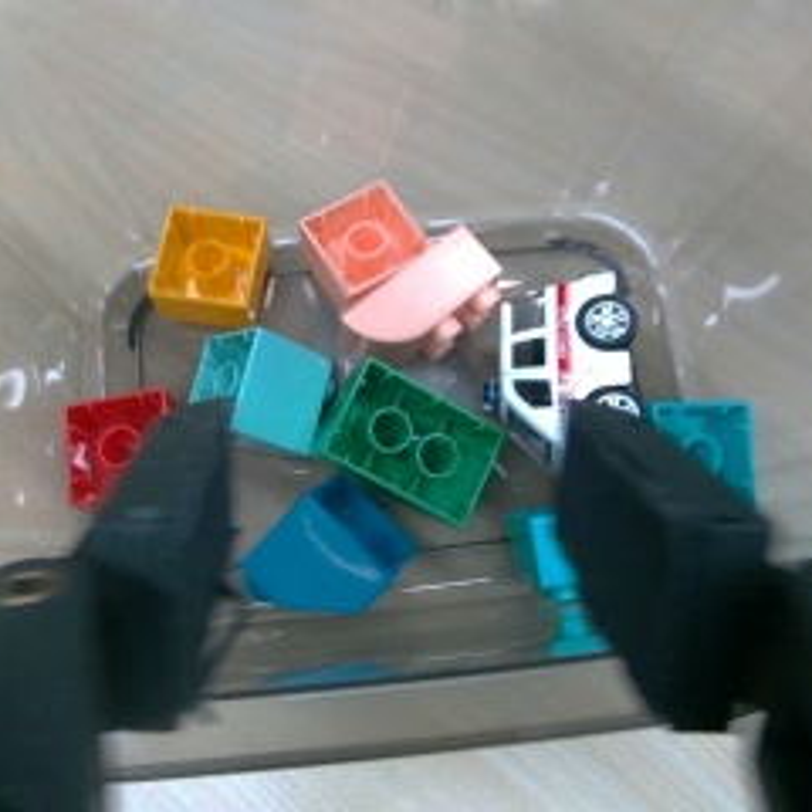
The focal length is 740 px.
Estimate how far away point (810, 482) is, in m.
0.236
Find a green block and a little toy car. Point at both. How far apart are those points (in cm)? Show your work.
Green block: at (400, 438), depth ≈ 21.1 cm
Little toy car: at (566, 326), depth ≈ 20.9 cm
Offset across the image ≈ 5.7 cm
Depth offset = 21.1 - 20.9 = 0.2 cm
Straight-line distance = sqrt(offset across the image^2 + depth offset^2) = sqrt(5.7^2 + 0.2^2) = 5.7 cm
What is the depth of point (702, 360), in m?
0.246
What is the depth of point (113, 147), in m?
0.273
